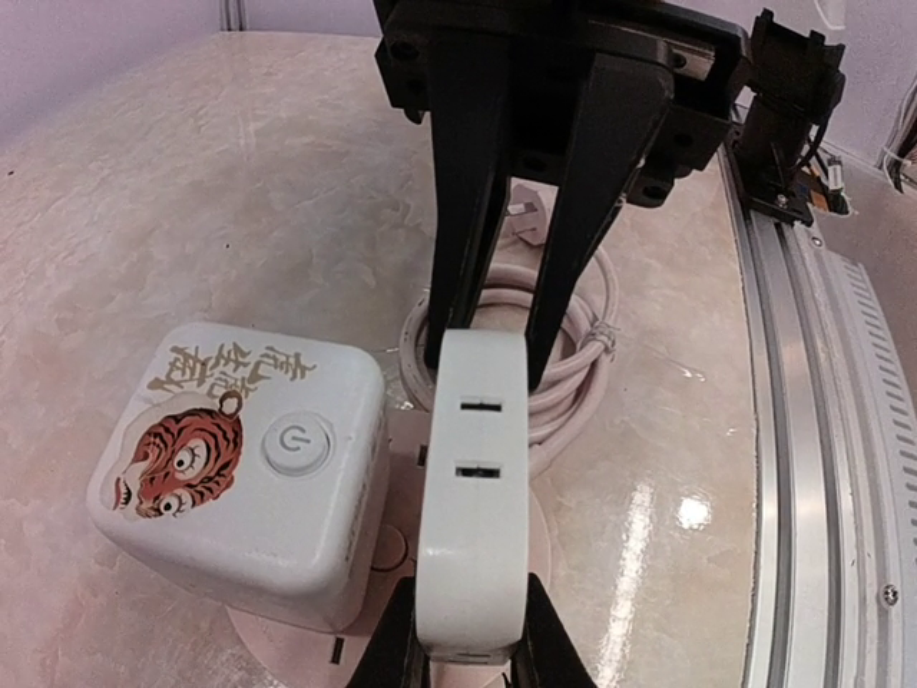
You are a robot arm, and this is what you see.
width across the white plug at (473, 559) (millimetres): 16
